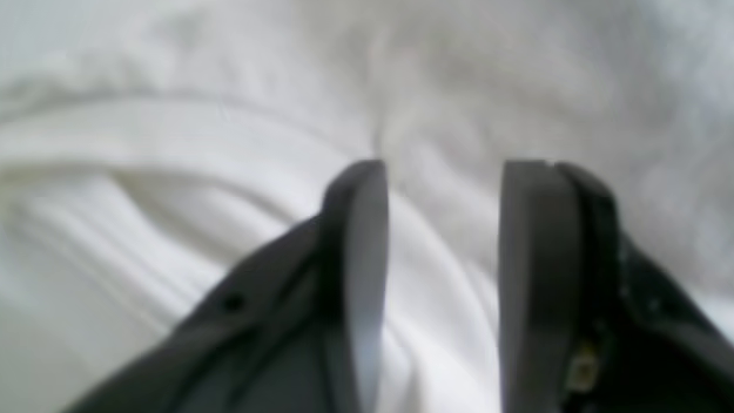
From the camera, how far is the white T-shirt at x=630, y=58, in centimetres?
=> 18.3 centimetres
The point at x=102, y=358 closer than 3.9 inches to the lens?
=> No
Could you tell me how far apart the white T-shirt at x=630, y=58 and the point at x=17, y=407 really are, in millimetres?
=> 207 millimetres
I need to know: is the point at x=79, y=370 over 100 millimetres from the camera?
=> Yes
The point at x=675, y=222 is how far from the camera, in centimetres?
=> 16.9 centimetres
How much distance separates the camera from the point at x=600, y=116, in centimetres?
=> 18.3 centimetres
